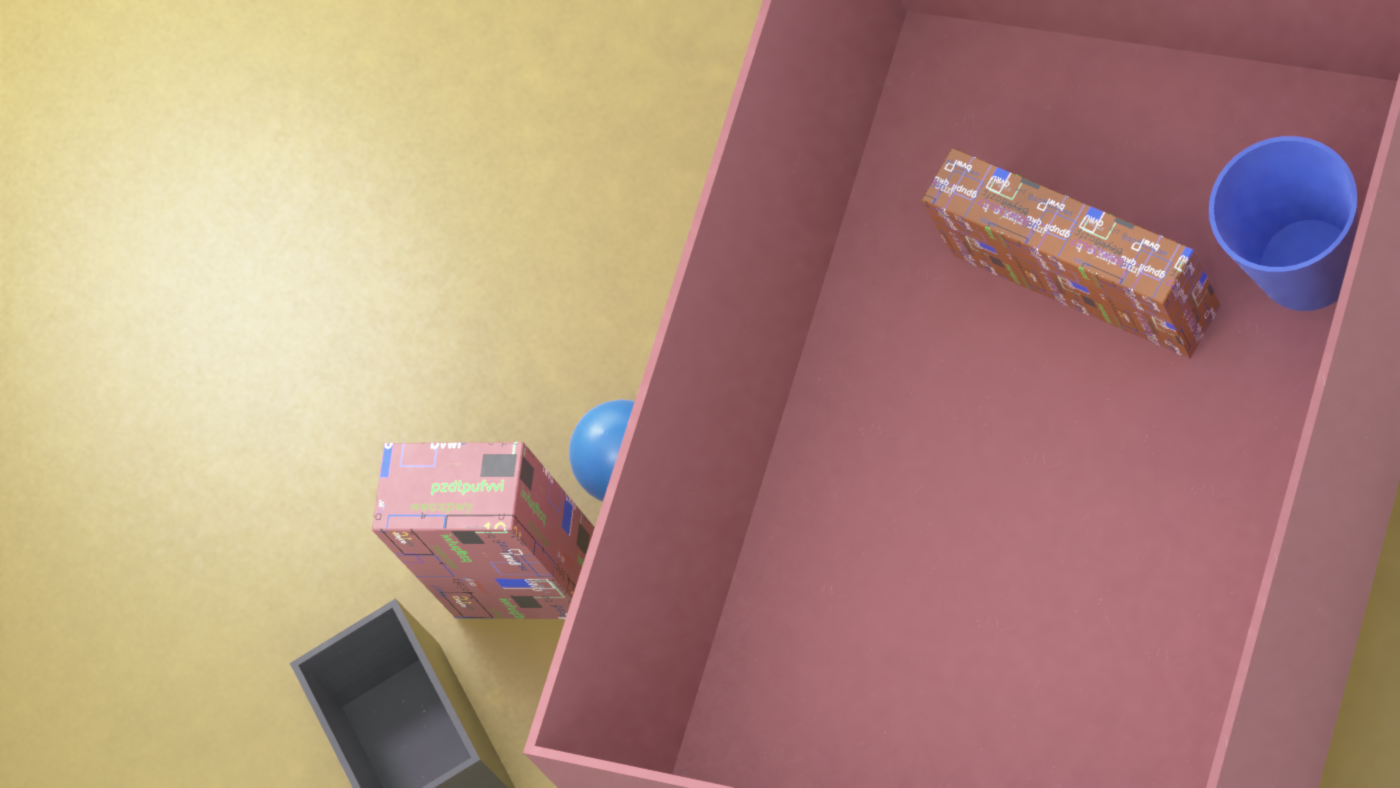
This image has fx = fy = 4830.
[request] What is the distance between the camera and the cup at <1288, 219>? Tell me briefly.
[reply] About 2.99 m from the camera.
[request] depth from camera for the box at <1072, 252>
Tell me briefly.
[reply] 2.94 m, roughly.
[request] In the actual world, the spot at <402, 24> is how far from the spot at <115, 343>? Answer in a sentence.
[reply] That's roughly 0.29 m.
